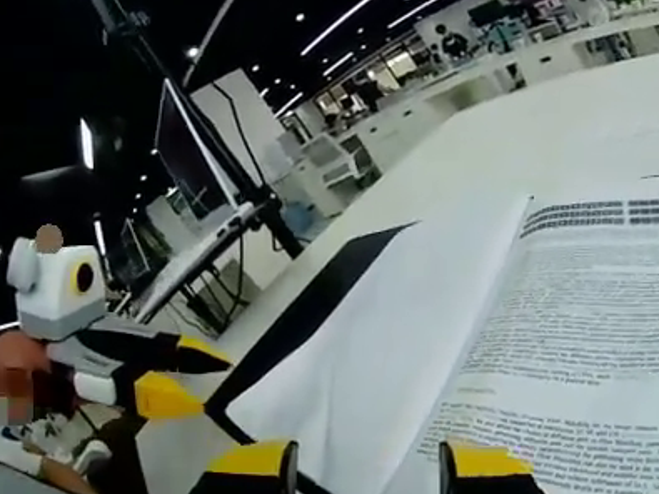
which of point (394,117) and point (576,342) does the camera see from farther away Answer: point (394,117)
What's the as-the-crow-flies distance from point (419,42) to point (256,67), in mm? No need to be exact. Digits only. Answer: 2599
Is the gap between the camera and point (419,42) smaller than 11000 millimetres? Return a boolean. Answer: True
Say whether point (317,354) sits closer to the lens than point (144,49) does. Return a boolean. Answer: True
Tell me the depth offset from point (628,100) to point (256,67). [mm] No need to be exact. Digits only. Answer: 4665
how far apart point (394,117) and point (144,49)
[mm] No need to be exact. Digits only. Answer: 2343
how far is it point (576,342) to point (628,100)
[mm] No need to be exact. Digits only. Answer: 490
